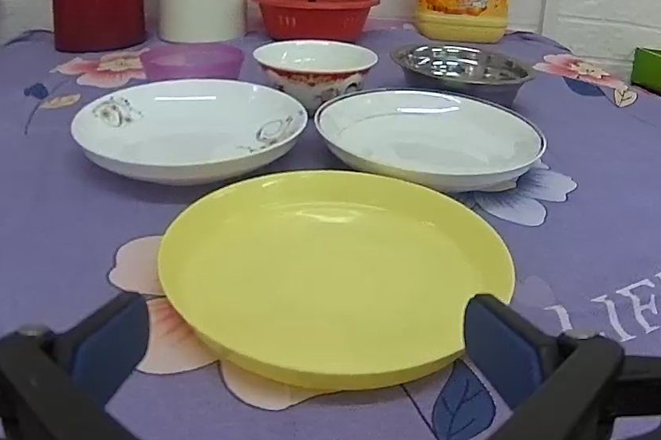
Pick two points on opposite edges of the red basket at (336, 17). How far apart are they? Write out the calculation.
Real size: about 14.7 cm
Opposite edges: (261, 13), (368, 15)
Apparent size = sqrt((368 - 261)^2 + (15 - 13)^2) = 107 px
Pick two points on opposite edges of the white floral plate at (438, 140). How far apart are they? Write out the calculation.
Real size: about 17.1 cm
Opposite edges: (319, 110), (534, 164)
Apparent size = sqrt((534 - 319)^2 + (164 - 110)^2) = 222 px
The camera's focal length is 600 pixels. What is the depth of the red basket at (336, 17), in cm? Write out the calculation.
Depth = focal length * real size / apparent size = 600 * 14.7 / 107 = 82.4 cm
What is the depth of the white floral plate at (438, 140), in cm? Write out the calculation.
Depth = focal length * real size / apparent size = 600 * 17.1 / 222 = 46.2 cm
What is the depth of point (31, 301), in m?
0.274
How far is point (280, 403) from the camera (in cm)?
22.9
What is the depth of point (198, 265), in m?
0.311
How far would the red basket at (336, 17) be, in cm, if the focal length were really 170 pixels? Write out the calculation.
Depth = focal length * real size / apparent size = 170 * 14.7 / 107 = 23.4 cm
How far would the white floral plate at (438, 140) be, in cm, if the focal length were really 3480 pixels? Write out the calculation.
Depth = focal length * real size / apparent size = 3480 * 17.1 / 222 = 268.1 cm
